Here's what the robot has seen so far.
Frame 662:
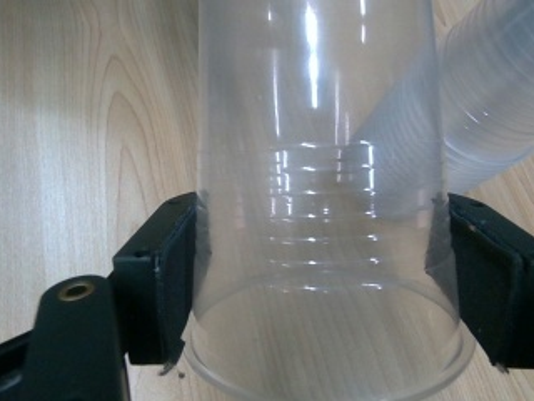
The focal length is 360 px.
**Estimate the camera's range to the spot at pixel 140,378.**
0.183 m

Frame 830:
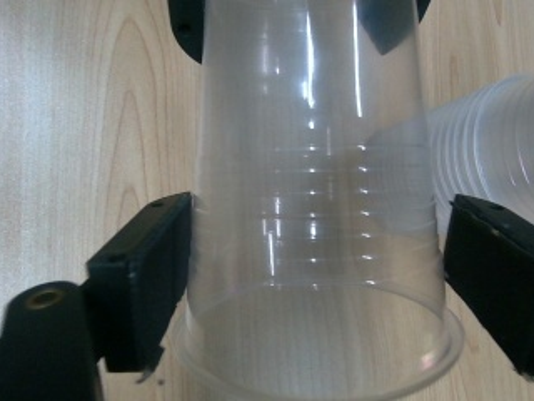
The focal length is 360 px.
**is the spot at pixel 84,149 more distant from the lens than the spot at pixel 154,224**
yes

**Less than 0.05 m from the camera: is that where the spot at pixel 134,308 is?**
no

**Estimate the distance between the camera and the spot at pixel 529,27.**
0.297 m

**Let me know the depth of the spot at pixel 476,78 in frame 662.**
0.134 m

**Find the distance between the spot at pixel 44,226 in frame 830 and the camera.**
0.173 m

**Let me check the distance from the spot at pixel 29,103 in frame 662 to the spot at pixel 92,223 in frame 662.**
0.086 m

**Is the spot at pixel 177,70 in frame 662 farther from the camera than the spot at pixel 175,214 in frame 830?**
yes

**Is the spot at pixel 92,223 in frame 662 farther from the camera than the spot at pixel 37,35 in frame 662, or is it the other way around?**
the spot at pixel 37,35 in frame 662

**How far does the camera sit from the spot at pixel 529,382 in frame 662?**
0.218 m

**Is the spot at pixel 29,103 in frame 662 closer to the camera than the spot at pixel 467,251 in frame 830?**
no

